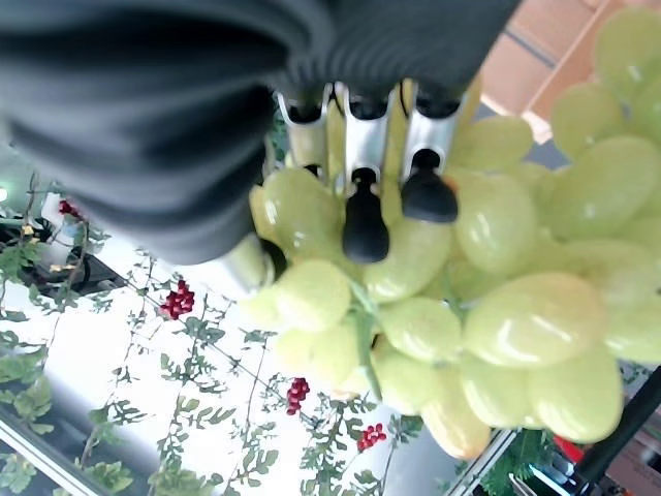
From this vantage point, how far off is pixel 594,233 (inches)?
4.0 inches

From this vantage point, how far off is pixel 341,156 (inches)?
5.7 inches

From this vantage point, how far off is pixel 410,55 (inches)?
2.5 inches

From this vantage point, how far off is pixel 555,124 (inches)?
5.3 inches

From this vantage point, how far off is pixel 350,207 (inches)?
4.1 inches

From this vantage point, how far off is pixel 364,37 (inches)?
2.3 inches

